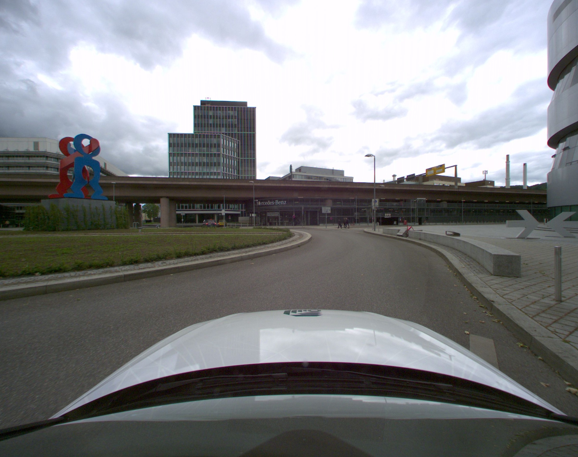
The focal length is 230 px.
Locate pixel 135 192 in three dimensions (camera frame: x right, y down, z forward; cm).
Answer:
(-3795, -892, 5875)

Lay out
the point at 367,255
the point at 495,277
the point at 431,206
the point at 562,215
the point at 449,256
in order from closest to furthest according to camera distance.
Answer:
the point at 495,277
the point at 449,256
the point at 367,255
the point at 562,215
the point at 431,206

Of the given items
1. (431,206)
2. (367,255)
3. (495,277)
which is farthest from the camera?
(431,206)

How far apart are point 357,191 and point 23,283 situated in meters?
67.8

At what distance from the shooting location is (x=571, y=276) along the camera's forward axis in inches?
201

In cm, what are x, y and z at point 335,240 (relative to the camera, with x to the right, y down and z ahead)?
(324, 81, 1551)

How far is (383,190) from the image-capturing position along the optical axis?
2667 inches

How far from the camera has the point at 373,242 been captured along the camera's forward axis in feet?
47.0

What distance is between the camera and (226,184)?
5809cm

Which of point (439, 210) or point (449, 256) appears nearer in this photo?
point (449, 256)

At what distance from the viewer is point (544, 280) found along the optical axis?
16.0ft

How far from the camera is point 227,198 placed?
65623mm

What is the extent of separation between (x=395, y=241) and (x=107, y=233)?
64.1 feet

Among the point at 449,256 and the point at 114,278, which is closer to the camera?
the point at 114,278

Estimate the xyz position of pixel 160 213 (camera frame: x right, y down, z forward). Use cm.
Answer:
(-3239, -372, 5961)

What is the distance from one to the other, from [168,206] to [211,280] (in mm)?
62143

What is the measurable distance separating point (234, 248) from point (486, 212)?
8761 centimetres

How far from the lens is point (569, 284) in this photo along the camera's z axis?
444cm

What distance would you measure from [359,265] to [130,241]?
10187mm

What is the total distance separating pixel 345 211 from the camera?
66500 millimetres

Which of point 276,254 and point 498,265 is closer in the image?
point 498,265

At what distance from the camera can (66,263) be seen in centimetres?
704

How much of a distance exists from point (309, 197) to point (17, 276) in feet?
198
